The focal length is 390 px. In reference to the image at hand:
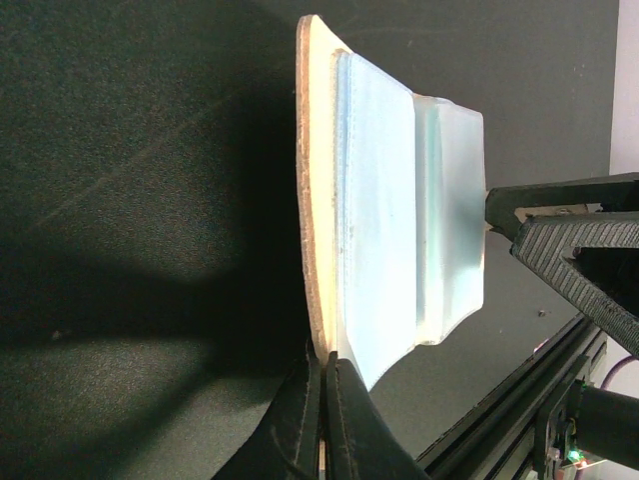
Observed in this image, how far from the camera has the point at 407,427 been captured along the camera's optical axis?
17.4cm

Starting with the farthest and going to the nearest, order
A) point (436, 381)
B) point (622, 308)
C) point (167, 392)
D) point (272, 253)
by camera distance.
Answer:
point (436, 381)
point (622, 308)
point (272, 253)
point (167, 392)

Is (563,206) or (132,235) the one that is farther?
(563,206)

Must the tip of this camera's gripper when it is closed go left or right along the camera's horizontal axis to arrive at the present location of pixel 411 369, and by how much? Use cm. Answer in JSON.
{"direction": "right", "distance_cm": 4.0}

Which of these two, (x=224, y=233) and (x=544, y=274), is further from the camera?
(x=544, y=274)

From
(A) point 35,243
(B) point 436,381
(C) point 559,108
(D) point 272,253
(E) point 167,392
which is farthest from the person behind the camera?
(C) point 559,108

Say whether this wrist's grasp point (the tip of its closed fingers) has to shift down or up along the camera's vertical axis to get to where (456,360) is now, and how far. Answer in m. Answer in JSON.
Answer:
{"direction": "down", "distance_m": 0.029}

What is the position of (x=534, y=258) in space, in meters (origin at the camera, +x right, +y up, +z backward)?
(0.077, -0.005, -0.140)

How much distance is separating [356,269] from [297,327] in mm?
31

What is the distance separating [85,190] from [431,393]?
0.564 feet

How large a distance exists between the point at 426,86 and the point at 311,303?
123 mm

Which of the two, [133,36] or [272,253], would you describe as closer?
[133,36]

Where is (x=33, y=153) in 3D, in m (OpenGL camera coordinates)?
(-0.052, 0.016, -0.070)

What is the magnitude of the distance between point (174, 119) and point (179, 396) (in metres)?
0.065

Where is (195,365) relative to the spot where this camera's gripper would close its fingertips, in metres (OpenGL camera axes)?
(-0.031, 0.003, 0.000)

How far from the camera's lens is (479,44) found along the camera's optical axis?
0.204 m

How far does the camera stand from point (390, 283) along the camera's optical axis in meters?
0.120

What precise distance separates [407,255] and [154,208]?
8.0 centimetres

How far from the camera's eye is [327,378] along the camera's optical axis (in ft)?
0.261

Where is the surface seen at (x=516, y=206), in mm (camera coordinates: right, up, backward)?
(93, 17, -185)

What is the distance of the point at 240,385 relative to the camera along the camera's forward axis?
0.106m

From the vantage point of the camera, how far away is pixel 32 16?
0.068 metres

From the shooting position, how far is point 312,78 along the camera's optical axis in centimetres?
8.4

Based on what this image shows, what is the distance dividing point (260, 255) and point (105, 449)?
0.056 m

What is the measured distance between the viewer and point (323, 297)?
89 mm

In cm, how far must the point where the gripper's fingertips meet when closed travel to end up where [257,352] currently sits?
2.3

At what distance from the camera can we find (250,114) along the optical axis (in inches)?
4.05
